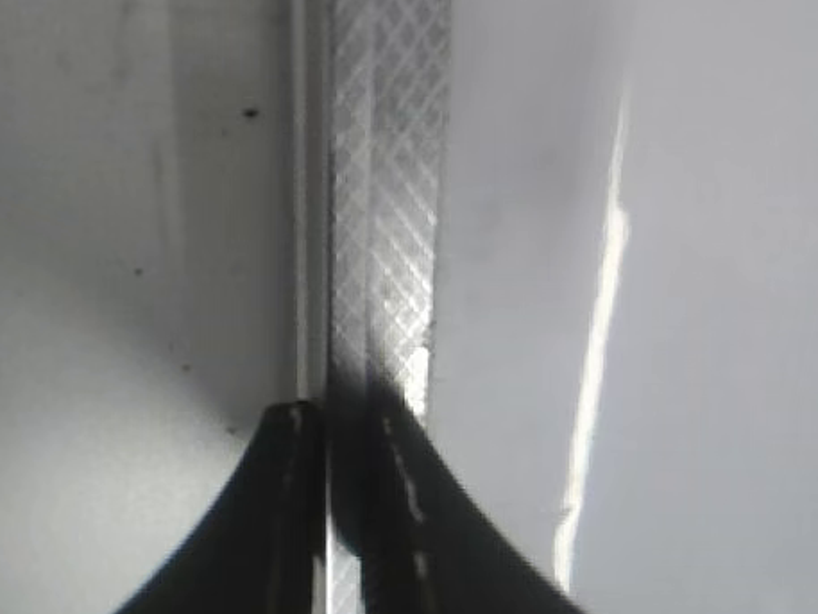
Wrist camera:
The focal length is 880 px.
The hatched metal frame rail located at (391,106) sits 5.0 cm from the gripper's fingertips.
